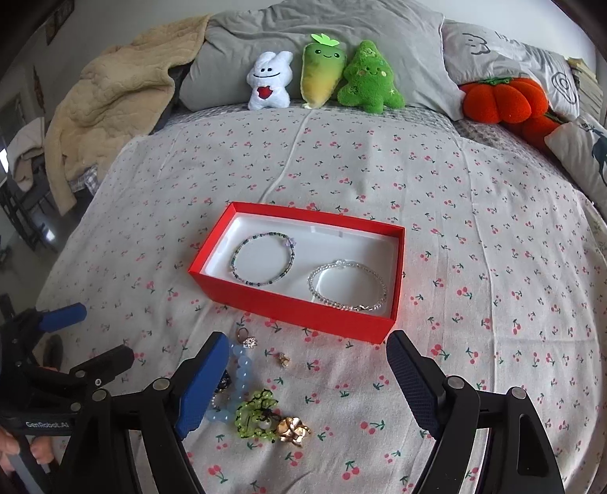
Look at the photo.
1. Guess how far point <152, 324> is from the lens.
8.6 inches
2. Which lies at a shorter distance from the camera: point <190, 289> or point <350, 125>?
Point <190, 289>
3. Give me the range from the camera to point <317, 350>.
7.7 inches
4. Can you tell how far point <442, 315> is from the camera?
7.9 inches
